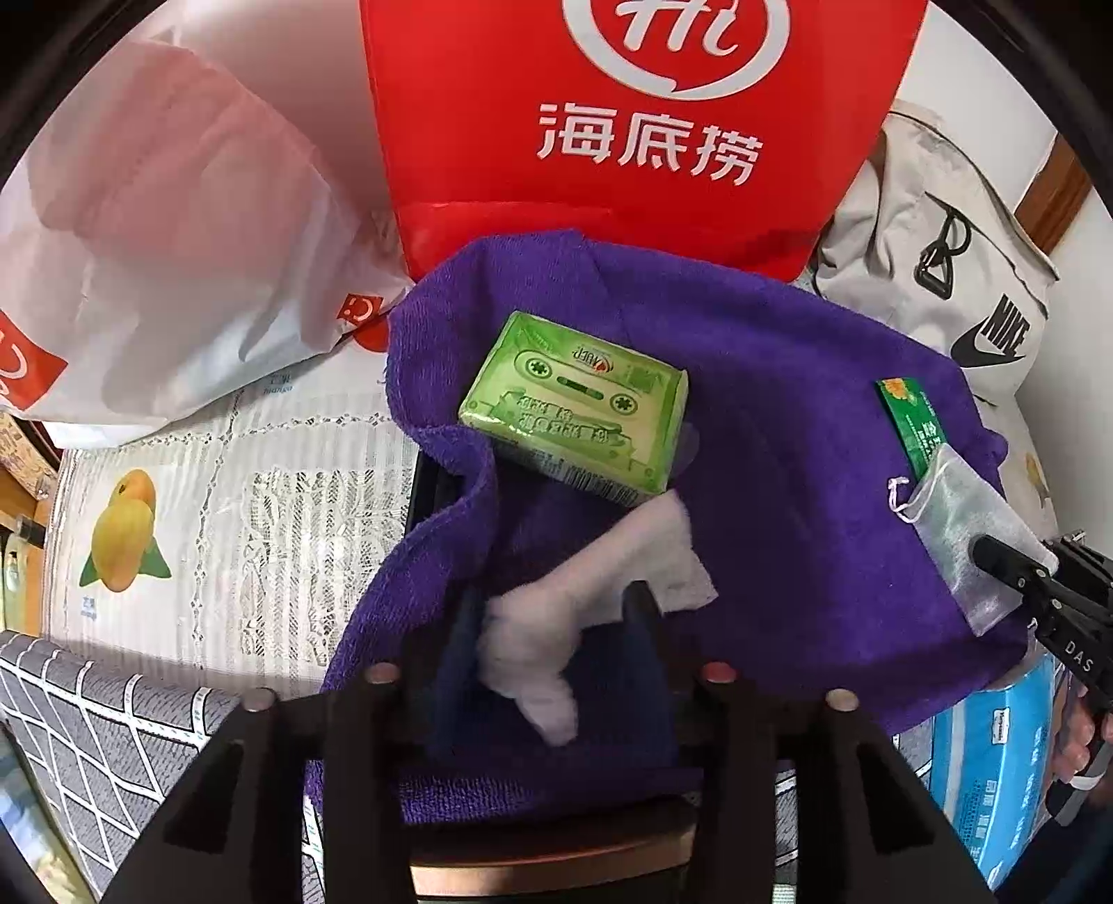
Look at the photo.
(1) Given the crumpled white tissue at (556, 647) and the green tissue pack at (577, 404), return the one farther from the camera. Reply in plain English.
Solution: Looking at the crumpled white tissue at (556, 647) and the green tissue pack at (577, 404), the one further back is the green tissue pack.
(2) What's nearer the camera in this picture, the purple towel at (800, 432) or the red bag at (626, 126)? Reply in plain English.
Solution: From the camera's viewpoint, the closer of the purple towel at (800, 432) and the red bag at (626, 126) is the red bag.
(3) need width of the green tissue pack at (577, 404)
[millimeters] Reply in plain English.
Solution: The real width of the green tissue pack at (577, 404) is roughly 76 mm.
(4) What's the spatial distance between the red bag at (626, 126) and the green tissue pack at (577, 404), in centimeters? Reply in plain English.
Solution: Taking depth into account, the red bag at (626, 126) and the green tissue pack at (577, 404) are 11.9 cm apart.
